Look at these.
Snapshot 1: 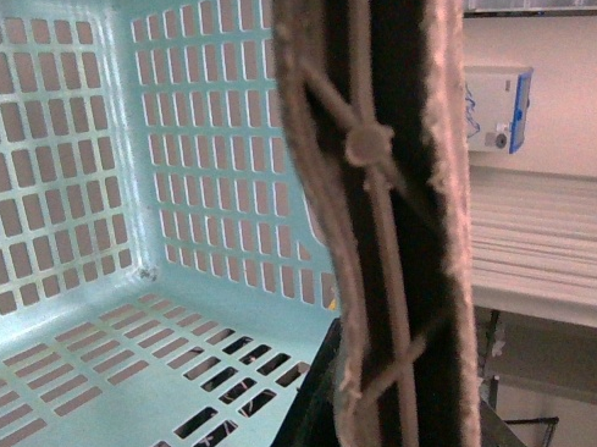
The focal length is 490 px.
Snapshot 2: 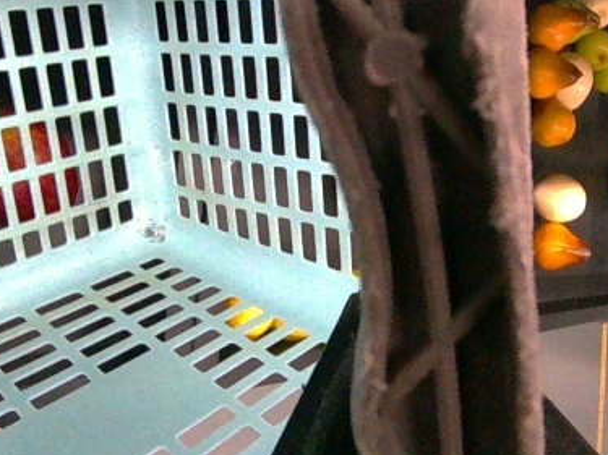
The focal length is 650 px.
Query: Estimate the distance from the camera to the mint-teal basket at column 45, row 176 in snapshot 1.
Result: The mint-teal basket at column 45, row 176 in snapshot 1 sits about 309 mm away.
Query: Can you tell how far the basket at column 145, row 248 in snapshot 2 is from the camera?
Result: 358 mm.
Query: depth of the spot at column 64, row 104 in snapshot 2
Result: Estimated at 315 mm.
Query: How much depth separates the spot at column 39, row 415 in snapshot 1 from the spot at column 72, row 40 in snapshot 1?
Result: It's 43 mm deeper.
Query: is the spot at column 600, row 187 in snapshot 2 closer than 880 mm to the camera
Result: No.
